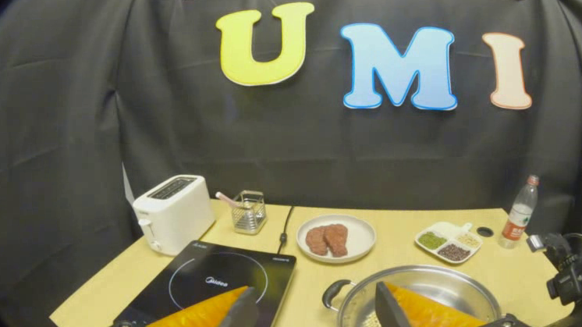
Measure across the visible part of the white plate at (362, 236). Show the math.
True size: about 21.6 cm
Edges: (297, 239), (375, 239)
Size in pixels = 375 - 297 = 78 px
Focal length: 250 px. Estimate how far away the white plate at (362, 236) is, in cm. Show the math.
Depth = focal length * true size / size in pixels = 250 * 21.6 / 78 = 69.2 cm
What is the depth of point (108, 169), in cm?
81.2
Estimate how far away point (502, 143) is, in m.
0.749
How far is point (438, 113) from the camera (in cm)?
75.5
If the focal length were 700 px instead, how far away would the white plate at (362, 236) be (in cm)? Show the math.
Depth = focal length * true size / size in pixels = 700 * 21.6 / 78 = 193.8 cm
